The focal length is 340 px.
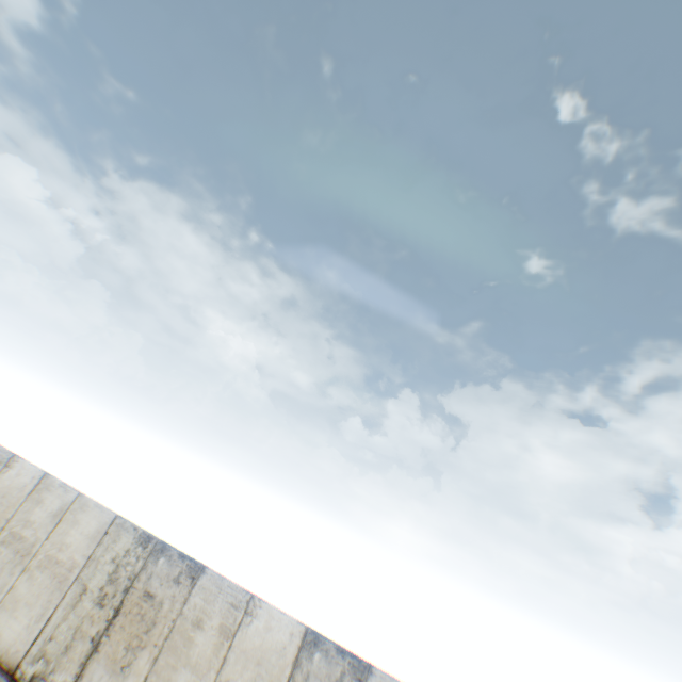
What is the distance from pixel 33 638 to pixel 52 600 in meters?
0.62

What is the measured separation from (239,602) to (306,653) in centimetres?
156

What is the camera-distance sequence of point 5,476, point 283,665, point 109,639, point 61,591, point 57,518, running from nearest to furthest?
1. point 283,665
2. point 109,639
3. point 61,591
4. point 57,518
5. point 5,476

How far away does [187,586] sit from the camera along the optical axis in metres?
6.96

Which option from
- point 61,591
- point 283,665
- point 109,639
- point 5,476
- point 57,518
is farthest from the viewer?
point 5,476

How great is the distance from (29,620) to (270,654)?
16.7ft

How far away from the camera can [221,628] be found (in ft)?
21.5

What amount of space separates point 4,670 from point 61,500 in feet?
9.83

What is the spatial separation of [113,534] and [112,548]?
10.8 inches

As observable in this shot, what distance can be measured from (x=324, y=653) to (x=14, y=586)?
267 inches

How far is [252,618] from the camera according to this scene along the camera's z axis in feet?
21.6

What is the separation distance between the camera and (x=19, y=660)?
6.61 m

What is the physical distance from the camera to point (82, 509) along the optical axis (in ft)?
26.1

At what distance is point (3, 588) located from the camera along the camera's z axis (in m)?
7.28

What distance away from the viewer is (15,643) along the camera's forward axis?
676 centimetres

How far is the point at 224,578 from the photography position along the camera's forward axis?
6.98 m

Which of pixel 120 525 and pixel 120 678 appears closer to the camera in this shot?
pixel 120 678

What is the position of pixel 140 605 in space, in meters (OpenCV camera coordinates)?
(-4.05, 5.33, 6.87)

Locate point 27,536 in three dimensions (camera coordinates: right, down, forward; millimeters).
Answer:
(-7161, 4462, 7781)

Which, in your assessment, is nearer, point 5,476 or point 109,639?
point 109,639

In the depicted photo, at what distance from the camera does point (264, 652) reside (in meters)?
6.29

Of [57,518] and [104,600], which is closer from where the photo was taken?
[104,600]

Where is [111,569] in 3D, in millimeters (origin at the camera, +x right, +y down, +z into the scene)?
(-4888, 4865, 7258)
